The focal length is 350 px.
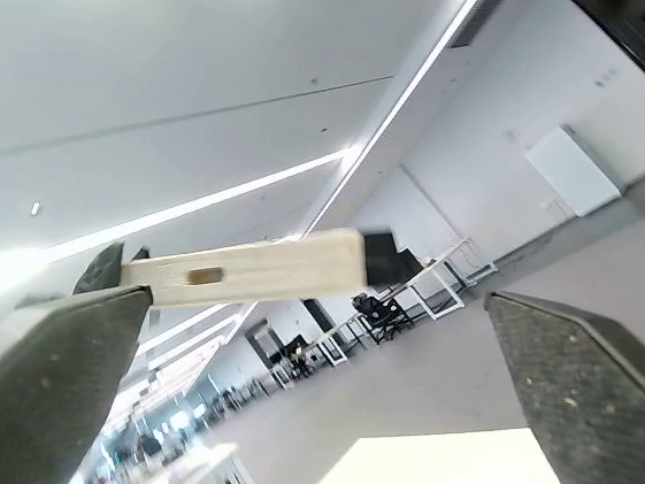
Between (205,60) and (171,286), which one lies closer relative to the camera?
(171,286)

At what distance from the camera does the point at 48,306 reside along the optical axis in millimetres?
62

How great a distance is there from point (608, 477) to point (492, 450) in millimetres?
576

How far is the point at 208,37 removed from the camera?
2.062 m

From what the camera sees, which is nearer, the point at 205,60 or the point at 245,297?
the point at 245,297

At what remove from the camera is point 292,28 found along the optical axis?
240.8 centimetres

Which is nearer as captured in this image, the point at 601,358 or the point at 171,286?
the point at 601,358

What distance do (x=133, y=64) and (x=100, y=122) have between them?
0.388 meters

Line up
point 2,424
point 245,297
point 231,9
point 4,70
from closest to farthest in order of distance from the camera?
point 2,424
point 245,297
point 4,70
point 231,9

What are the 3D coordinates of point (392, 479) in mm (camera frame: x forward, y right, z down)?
(602, 128, 434)

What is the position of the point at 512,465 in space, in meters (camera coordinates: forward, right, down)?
(0.453, 0.260, 0.305)

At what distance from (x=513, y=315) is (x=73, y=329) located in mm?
93

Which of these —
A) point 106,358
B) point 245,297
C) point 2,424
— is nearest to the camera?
point 2,424

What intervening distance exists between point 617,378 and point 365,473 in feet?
2.592

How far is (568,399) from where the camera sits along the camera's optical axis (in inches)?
2.44

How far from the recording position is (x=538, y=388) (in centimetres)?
7.1

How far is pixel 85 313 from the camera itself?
0.066 m

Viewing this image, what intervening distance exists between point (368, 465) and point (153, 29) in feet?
6.908

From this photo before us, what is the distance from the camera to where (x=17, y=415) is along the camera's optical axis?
0.163ft

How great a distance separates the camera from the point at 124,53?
1.822m

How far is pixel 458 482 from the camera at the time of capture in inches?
19.14

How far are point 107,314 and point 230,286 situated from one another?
0.161 feet

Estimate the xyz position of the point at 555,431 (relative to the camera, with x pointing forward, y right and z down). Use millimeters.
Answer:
(65, 46, 37)
